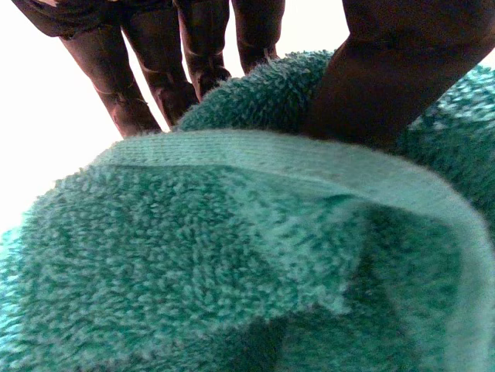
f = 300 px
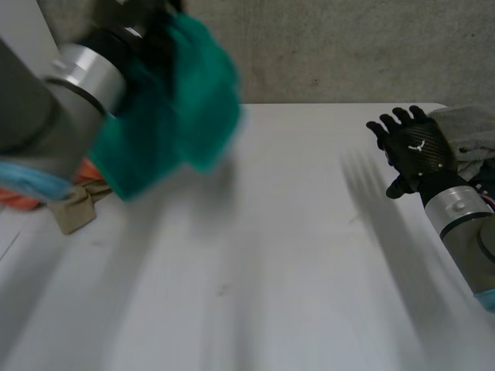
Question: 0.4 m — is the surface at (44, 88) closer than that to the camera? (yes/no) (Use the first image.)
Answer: No.

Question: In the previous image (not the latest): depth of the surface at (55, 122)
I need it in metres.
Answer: ~0.566 m.

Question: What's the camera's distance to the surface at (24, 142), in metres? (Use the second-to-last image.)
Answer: ~0.538 m.

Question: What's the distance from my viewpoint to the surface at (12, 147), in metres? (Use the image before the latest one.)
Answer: ~0.529 m.

